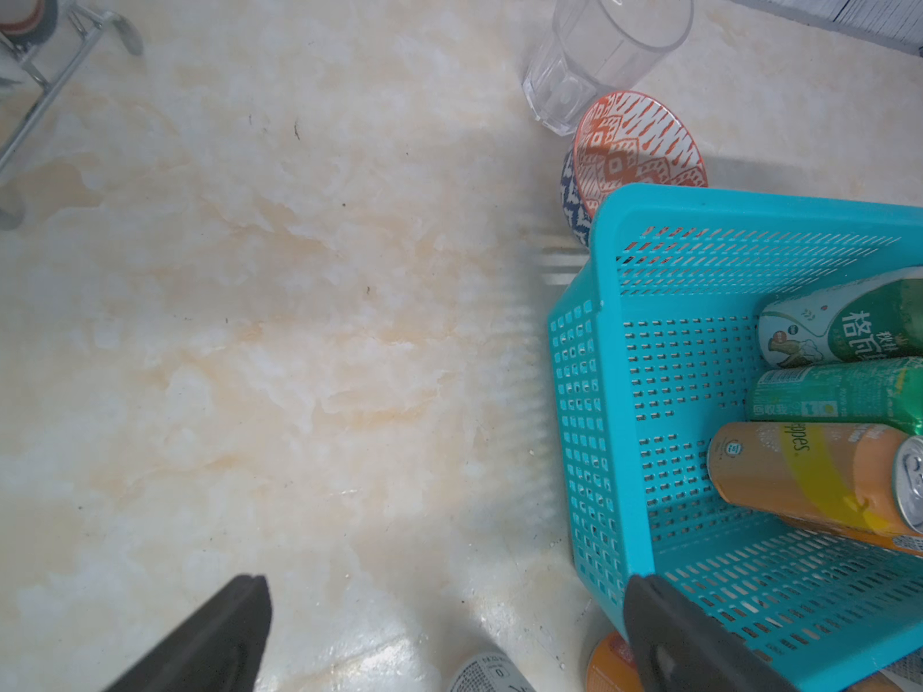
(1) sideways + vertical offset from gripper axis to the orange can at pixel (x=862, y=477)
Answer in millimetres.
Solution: To center the orange can at pixel (x=862, y=477) on the tool axis, the gripper moves 251 mm to the right and 70 mm down.
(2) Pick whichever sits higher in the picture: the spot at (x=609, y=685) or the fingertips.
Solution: In the picture, the fingertips appear higher than the spot at (x=609, y=685).
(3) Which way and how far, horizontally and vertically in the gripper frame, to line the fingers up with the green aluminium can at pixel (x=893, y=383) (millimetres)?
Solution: The sideways and vertical offset from the gripper's axis to the green aluminium can at pixel (x=893, y=383) is 296 mm to the right and 35 mm down.
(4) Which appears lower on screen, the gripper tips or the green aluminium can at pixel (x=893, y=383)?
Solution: The gripper tips are lower in the image.
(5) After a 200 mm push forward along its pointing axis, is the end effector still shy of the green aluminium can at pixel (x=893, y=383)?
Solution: No
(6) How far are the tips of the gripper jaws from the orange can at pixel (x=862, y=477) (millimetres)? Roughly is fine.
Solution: 283 mm from the fingertips.
